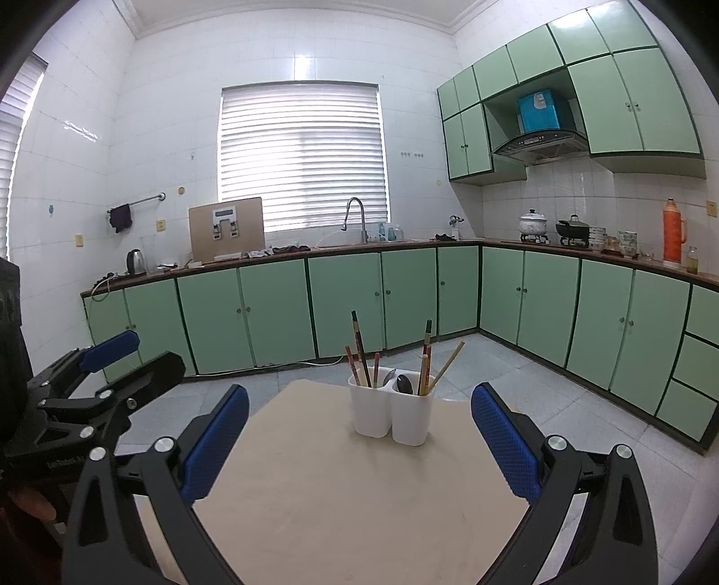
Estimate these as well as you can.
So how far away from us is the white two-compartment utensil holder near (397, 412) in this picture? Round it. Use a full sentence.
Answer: Relative to the camera, the white two-compartment utensil holder near (397, 412) sits at a depth of 0.4 m.
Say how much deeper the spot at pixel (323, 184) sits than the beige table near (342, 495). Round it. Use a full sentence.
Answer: From the viewpoint, the spot at pixel (323, 184) is farther than the beige table near (342, 495) by approximately 1.7 m.
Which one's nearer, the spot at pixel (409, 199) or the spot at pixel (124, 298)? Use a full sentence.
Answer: Comparing how far the spot at pixel (409, 199) and the spot at pixel (124, 298) are from the camera, the nearer is the spot at pixel (124, 298).
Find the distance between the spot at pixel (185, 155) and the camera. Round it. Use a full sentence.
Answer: The estimated depth of the spot at pixel (185, 155) from the camera is 1.7 m.
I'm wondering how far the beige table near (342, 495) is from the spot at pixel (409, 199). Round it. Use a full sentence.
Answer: The distance of the spot at pixel (409, 199) from the beige table near (342, 495) is about 2.4 m.
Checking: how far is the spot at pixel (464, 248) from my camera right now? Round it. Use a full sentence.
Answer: From the lens, the spot at pixel (464, 248) is about 2.0 m away.
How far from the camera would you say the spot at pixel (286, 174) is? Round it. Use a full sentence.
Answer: Judging by eye, the spot at pixel (286, 174) is 2.0 m from the camera.
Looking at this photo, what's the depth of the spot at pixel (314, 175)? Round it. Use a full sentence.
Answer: The distance from the camera to the spot at pixel (314, 175) comes out to 2.0 m.
